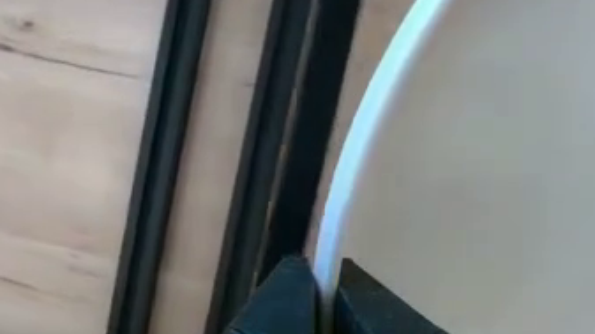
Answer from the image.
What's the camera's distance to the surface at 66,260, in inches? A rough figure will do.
Approx. 13in.
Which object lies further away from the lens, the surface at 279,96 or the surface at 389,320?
The surface at 279,96.
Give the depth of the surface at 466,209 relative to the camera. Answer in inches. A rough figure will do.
Approx. 5in.
